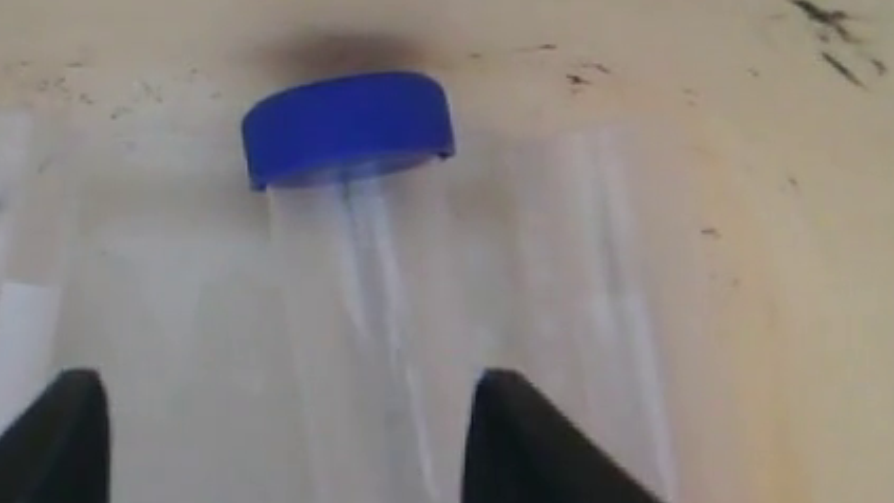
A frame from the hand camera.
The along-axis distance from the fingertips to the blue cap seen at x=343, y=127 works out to 0.060 m.
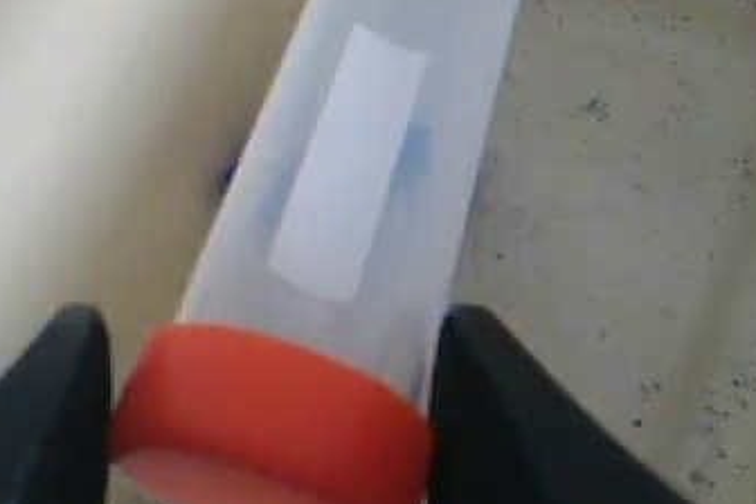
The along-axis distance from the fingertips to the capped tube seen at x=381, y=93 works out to 0.028 m.
